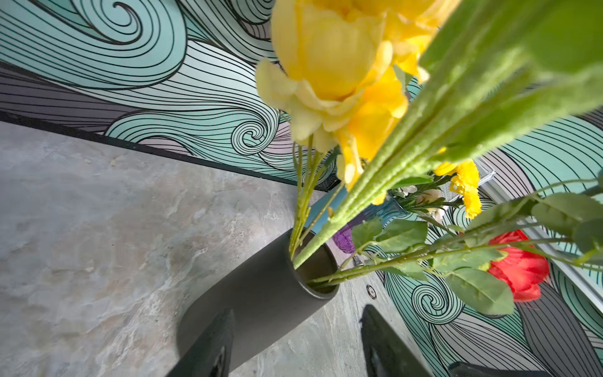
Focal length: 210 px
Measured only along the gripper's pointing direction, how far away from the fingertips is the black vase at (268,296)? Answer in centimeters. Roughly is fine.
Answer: 7cm
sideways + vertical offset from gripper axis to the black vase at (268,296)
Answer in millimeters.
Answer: 26mm left and 76mm down
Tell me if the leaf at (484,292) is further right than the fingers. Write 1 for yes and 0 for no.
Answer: 1
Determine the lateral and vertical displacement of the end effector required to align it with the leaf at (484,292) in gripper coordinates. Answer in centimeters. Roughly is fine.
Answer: 17cm right and 7cm down
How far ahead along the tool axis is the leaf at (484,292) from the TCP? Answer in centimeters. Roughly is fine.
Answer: 7cm
